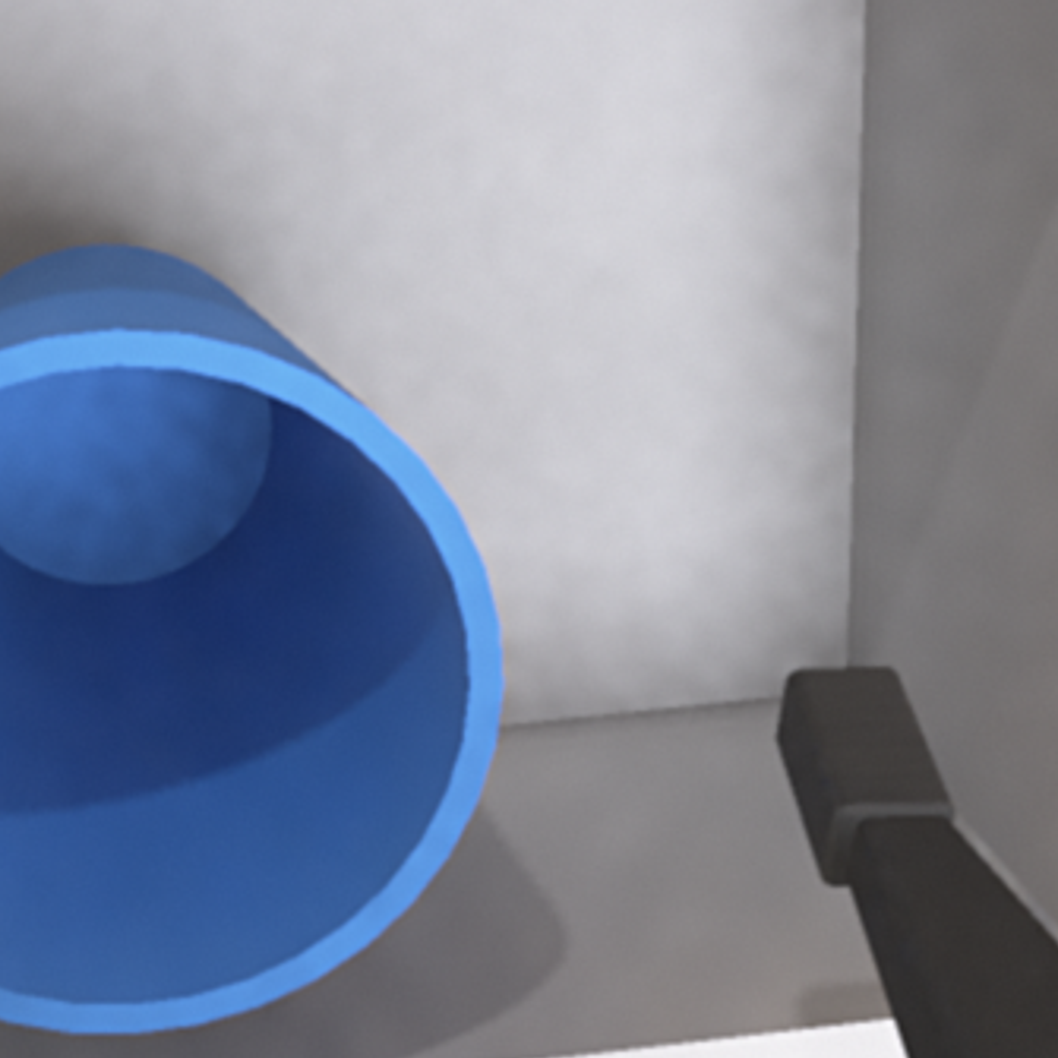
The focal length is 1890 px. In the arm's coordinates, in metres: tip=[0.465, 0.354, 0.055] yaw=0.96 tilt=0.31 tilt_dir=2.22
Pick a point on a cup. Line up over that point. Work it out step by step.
Cup: pixel (121, 658)
Where the gripper would land: (214, 419)
Gap right in the image ~ -0.013 m
Gap up in the image ~ -0.024 m
Image right, in the arm's axes = (cos(yaw), sin(yaw)) = (cos(0.96), sin(0.96)) = (0.574, 0.819)
Image up, in the arm's axes = (-sin(yaw), cos(yaw)) = (-0.819, 0.574)
Move = gap right * image right + gap up * image up = -0.013 * (0.574, 0.819) + (-0.024) * (-0.819, 0.574) = (0.012, -0.024) m
New position = tip + move = (0.465, 0.354) + (0.012, -0.024) = (0.477, 0.330) m
Length of the move = sqrt(0.012**2 + (-0.024)**2) = 0.027 m
Already lined up (within 0.02 m)? 0.027 >= 0.02, so no
